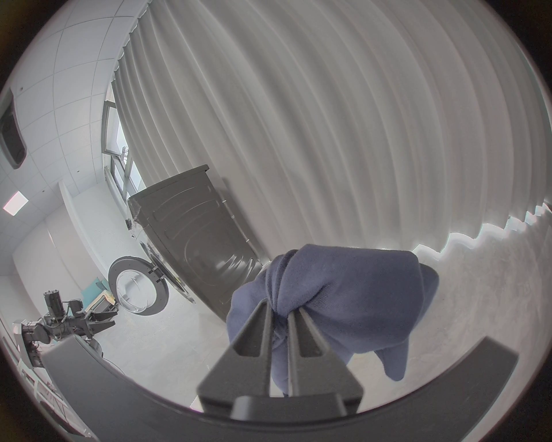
how far is the point at <398, 161> from the point at <174, 225> in real life Approx. 35.7in
How much distance separates the camera from the point at <406, 173>? Approx. 18.2in
need distance the point at <406, 173> to the point at <361, 203> Approx. 9.0in
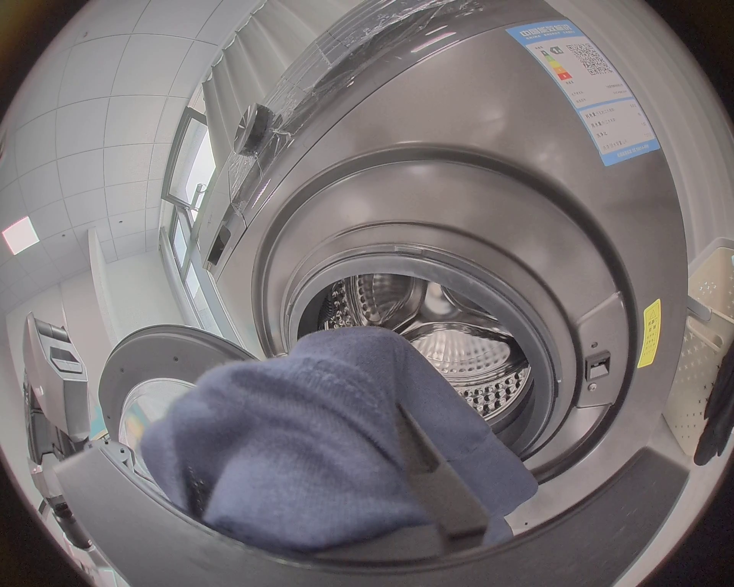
how far is the point at <493, 284> from the point at <522, 198> in real life Approx. 2.3in
How much distance separates the camera from the point at <213, 227>? Approx. 9.9in
need distance the point at <483, 271> to the point at <450, 162> Approx. 2.9in
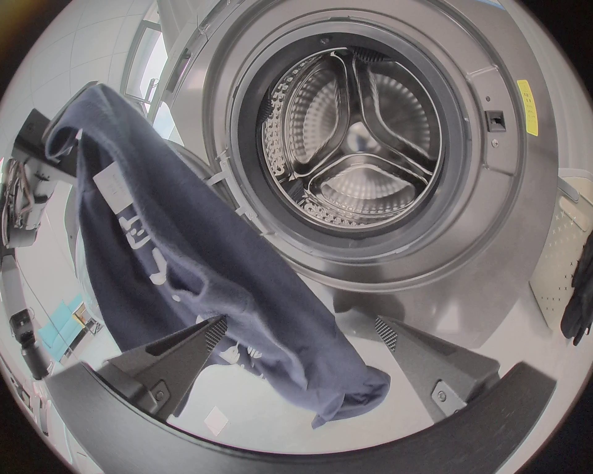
how far is the point at <404, 202> from the point at <283, 227> in real life Approx. 14.1in
How much distance separates the camera from the point at <404, 202>? Approx. 15.8in
need distance the point at <370, 199> to the point at <323, 273> Approx. 11.6in
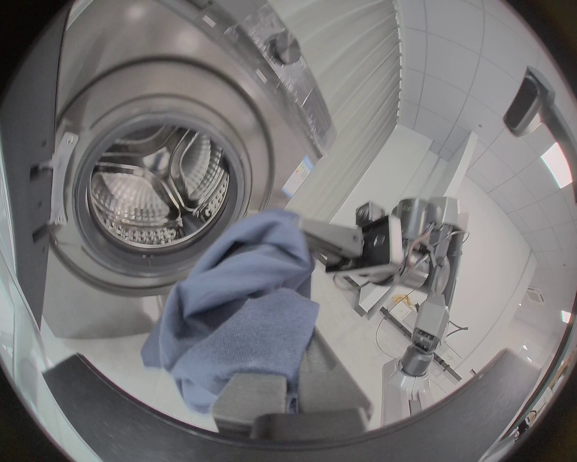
how far is the point at <331, 235> from the point at <288, 118> in real life Approx. 10.3in
How much distance separates the camera from the point at <386, 249>? Approx. 4.9in
need distance the point at <370, 137> to the point at <352, 140> Approx. 19.7in
